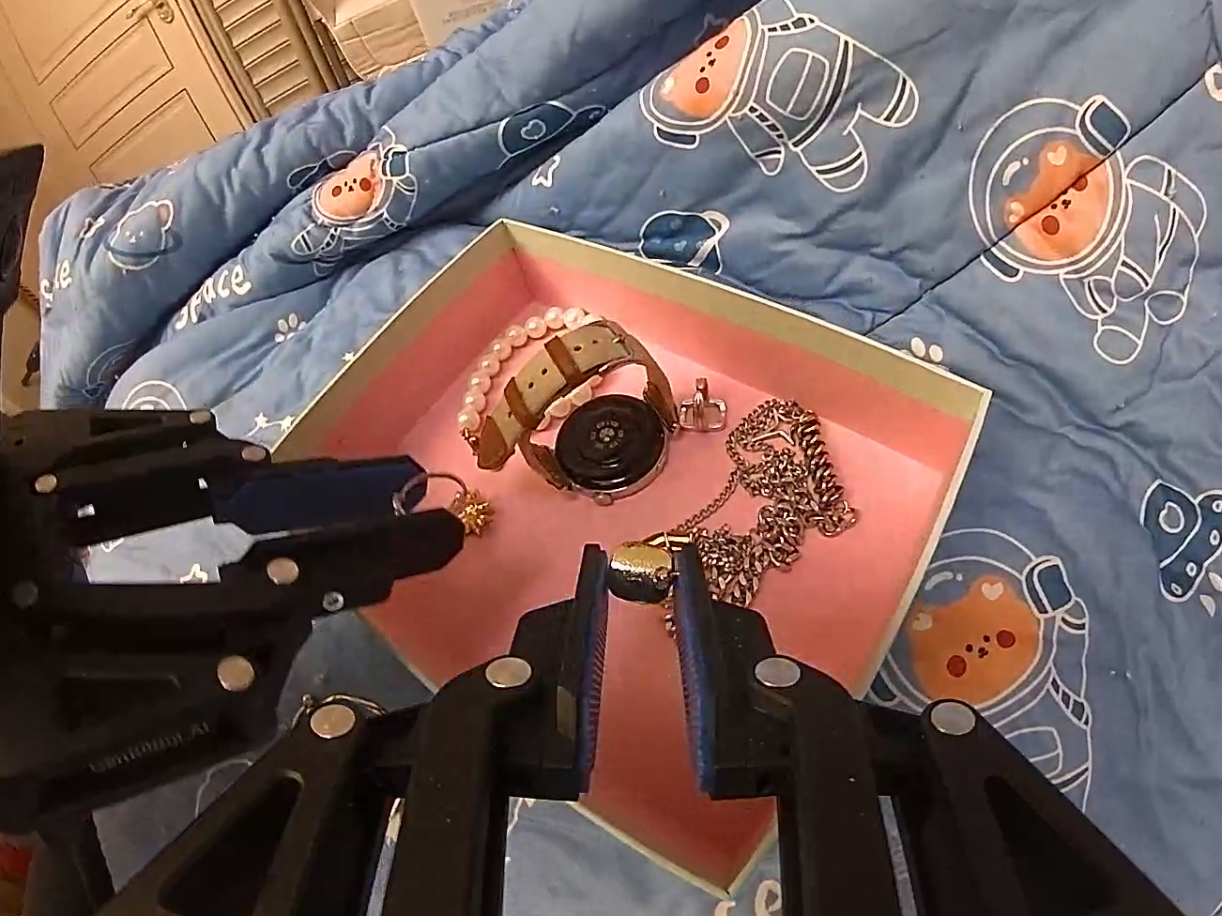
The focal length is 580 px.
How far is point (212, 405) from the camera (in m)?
0.254
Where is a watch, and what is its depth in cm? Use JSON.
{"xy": [588, 415], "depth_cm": 21.1}
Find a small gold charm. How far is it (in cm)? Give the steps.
Pixel: (639, 562)
Edge pixels: (636, 603), (646, 542)
Apparent size = sqrt((646 - 636)^2 + (603 - 542)^2) = 62 px
Real size ≈ 1.3 cm
Distance = focal length * real size / apparent size = 580 * 1.3 / 62 = 12.2 cm
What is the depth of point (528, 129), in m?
0.253
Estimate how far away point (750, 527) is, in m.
0.185
